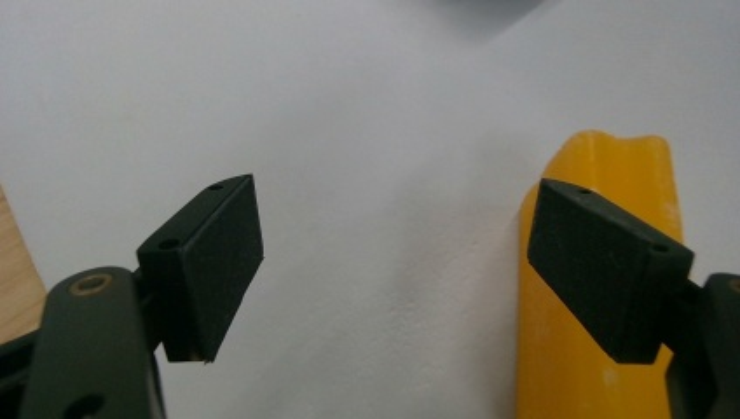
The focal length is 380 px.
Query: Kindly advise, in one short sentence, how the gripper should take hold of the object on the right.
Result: The gripper should move to the right so that its open fingers straddle the object, and then close gently on its long sides.
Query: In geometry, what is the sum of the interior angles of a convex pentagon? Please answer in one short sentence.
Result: The interior angles of a convex pentagon sum to 540 degrees.
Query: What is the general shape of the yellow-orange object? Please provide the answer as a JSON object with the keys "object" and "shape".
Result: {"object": "yellow-orange object", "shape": "elongated block with a rounded, uneven far end"}
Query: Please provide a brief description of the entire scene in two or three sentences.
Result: Two black gripper fingers are held open above a white surface, and a yellow-orange object lies beneath the right-hand finger. A strip of light brown, wood-like surface is visible at the left edge. A dark grey area, which cannot be clearly identified, appears at the top.
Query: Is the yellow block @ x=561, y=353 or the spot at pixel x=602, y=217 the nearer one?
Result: The spot at pixel x=602, y=217
